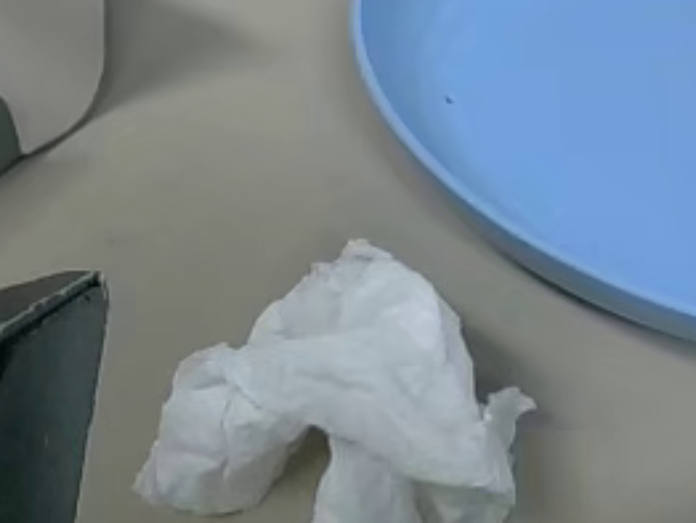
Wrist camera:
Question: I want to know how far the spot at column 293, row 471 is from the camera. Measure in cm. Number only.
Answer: 18.2

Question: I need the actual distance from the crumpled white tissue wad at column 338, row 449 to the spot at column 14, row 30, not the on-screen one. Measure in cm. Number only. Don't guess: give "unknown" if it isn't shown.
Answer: 14.9

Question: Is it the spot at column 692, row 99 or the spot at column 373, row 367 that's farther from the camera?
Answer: spot at column 692, row 99

